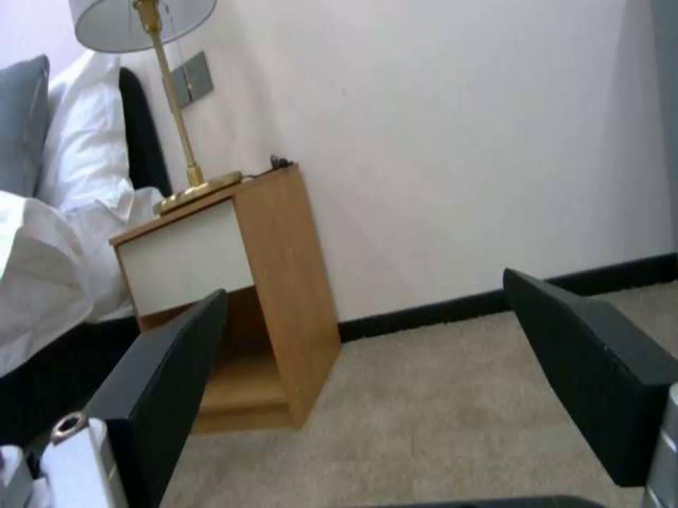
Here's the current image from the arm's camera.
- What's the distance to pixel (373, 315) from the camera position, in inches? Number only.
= 40.6
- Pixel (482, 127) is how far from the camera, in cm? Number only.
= 83.2
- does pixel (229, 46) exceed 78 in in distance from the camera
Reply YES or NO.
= NO
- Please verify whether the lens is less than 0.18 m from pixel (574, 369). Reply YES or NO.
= YES
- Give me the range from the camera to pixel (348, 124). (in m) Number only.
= 0.939
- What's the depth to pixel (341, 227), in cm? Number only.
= 100.7
